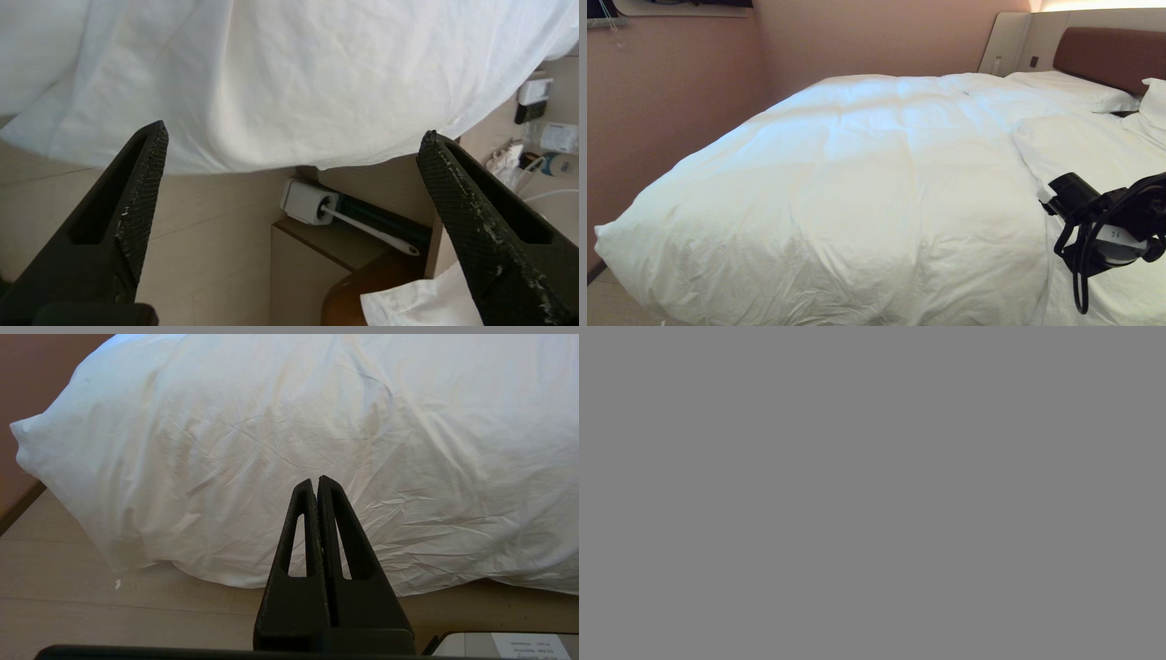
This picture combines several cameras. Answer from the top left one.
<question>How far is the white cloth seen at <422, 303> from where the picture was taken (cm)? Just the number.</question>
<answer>66.7</answer>
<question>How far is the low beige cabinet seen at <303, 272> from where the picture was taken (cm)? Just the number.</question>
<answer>106.8</answer>
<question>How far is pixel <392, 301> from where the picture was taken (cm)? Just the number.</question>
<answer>65.8</answer>
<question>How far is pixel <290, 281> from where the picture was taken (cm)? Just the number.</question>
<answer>112.3</answer>
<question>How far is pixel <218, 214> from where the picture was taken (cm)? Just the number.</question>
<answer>94.6</answer>
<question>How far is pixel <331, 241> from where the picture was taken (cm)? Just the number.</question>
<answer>103.7</answer>
